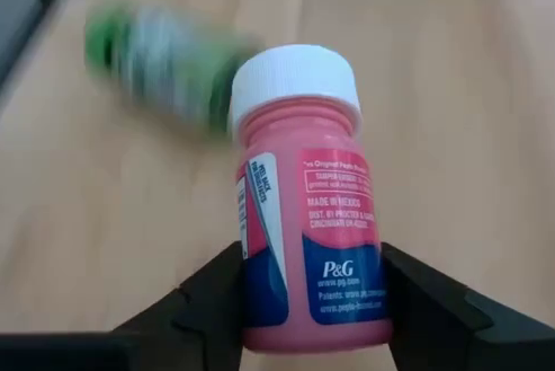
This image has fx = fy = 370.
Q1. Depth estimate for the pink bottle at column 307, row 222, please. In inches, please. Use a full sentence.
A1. From the lens, the pink bottle at column 307, row 222 is about 3.2 inches away.

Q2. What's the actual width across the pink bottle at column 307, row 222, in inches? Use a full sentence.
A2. Measured across, the pink bottle at column 307, row 222 comes to 1.3 inches.

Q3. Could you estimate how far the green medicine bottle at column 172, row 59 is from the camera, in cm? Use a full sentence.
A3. The estimated depth of the green medicine bottle at column 172, row 59 from the camera is 18.2 centimetres.

